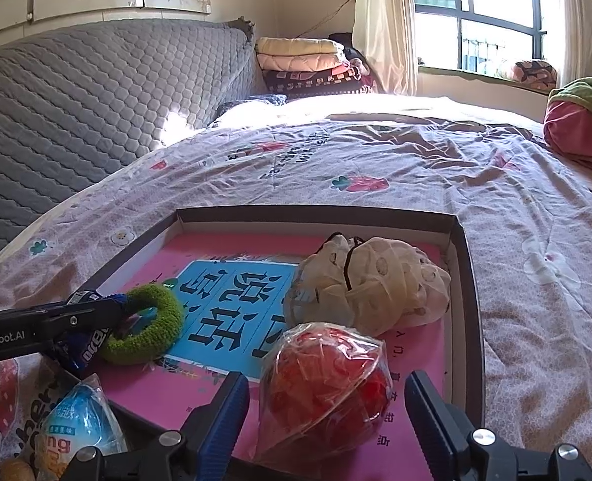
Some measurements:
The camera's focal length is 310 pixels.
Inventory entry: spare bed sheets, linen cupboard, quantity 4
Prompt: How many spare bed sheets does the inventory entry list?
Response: 4 sheets

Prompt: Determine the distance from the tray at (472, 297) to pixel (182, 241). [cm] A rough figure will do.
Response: 29

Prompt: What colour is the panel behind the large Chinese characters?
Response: Blue

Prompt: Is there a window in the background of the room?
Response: Yes, there is.

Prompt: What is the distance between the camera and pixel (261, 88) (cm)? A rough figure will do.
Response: 169

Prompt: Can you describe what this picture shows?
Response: A shallow box holding a few small items, including a red bundle in clear plastic and a fuzzy green ring, sits on a bed with a patterned sheet in a sunlit room.

